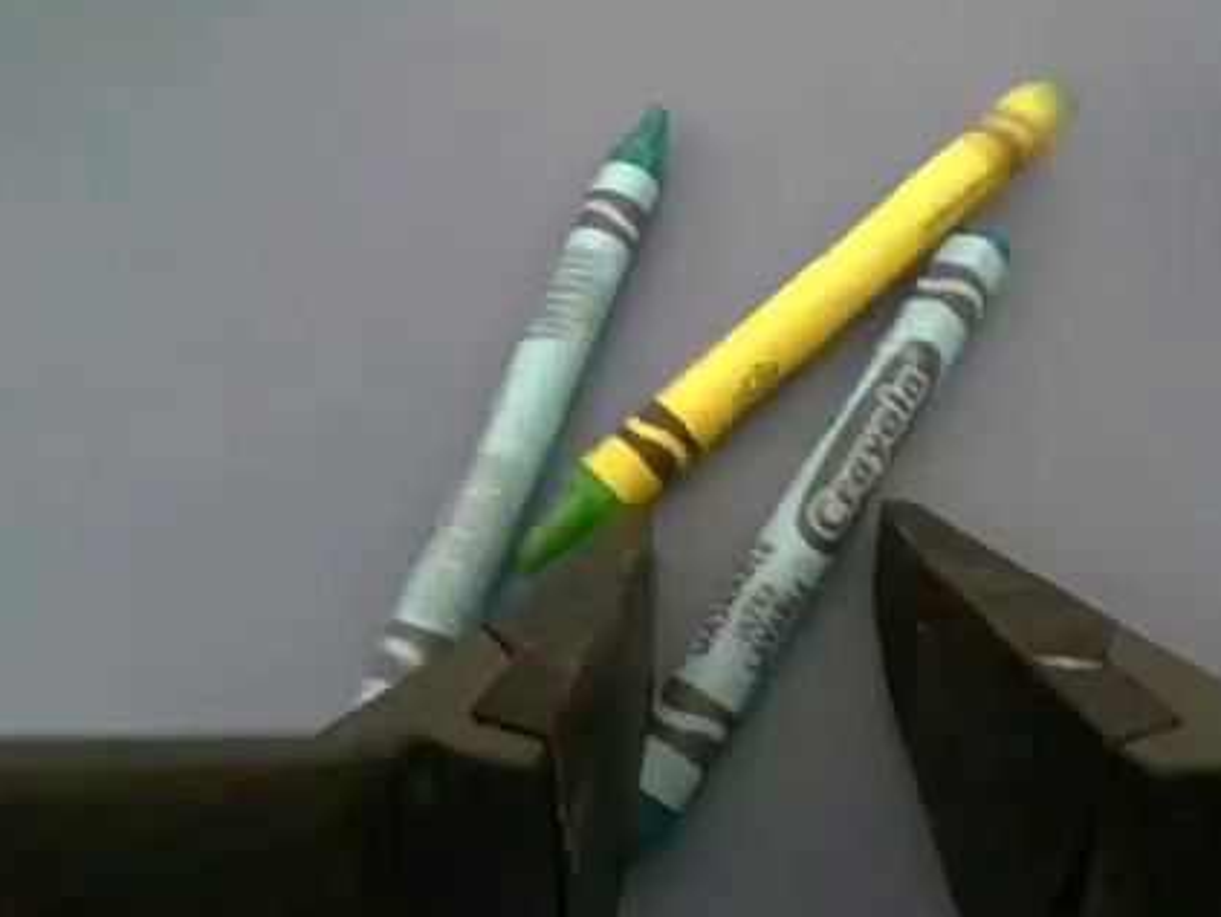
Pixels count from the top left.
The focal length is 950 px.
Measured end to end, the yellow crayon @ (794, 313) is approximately 0.096 meters.
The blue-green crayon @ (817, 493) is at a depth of 0.109 meters.
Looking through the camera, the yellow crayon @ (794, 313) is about 0.116 meters away.
